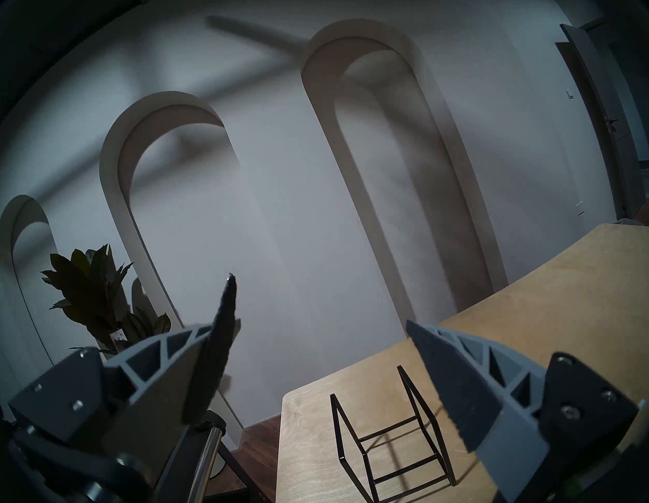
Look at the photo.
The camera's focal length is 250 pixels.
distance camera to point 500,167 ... 1.49 metres
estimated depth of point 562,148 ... 1.54 metres
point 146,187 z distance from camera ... 1.47 metres
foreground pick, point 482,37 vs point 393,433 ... point 393,433
